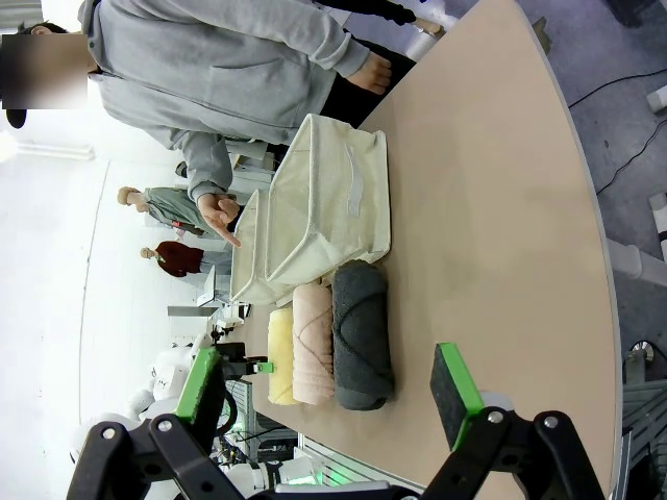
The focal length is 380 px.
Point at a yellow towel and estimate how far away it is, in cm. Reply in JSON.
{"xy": [281, 348], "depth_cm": 79.1}
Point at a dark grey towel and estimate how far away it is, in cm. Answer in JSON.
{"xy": [362, 361], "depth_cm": 48.4}
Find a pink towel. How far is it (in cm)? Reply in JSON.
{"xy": [314, 388], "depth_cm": 63.1}
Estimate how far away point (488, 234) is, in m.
0.379
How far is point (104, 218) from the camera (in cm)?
470.8
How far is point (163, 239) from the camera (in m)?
5.093
